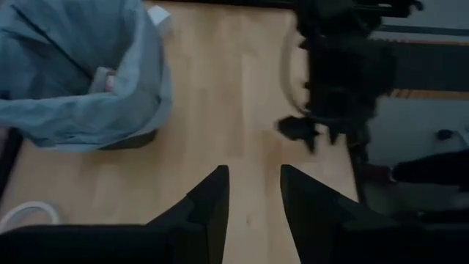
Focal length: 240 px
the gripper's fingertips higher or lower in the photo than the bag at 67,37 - Lower.
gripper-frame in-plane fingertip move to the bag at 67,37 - 291 mm to the left / 74 mm up.
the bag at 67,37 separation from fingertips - 441 mm.
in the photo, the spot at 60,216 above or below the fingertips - Below.
